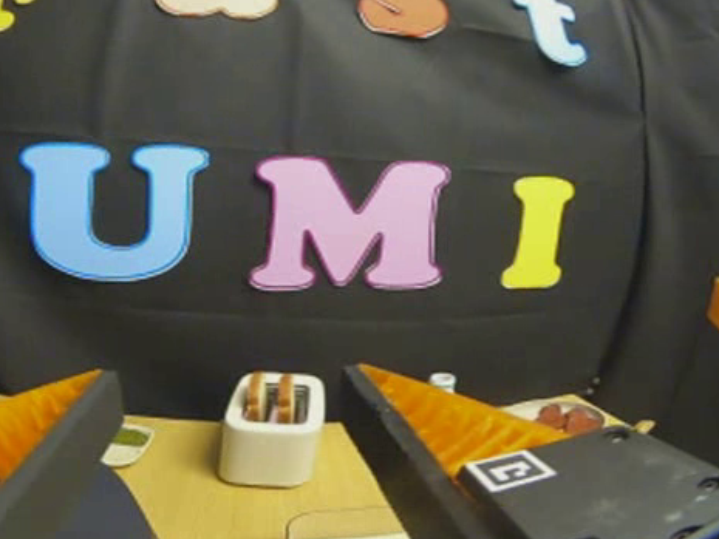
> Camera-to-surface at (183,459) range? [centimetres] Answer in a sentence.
The surface at (183,459) has a depth from the camera of 71.1 centimeters.
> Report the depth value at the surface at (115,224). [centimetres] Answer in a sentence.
Measured from the camera, the surface at (115,224) is 76.5 centimeters away.
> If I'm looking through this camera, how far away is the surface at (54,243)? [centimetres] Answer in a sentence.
Along the camera's viewing axis, the surface at (54,243) is 73.7 centimeters out.
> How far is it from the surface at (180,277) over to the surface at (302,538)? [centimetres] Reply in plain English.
Straight-line distance, the surface at (180,277) to the surface at (302,538): 53.2 centimeters.
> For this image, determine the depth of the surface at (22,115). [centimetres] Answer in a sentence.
The estimated depth of the surface at (22,115) from the camera is 67.2 centimeters.
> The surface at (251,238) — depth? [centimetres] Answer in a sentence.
The depth of the surface at (251,238) is 83.5 centimeters.
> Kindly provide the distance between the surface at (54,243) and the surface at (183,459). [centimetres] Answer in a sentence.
The distance of the surface at (54,243) from the surface at (183,459) is about 47.8 centimeters.
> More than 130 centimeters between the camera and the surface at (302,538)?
No
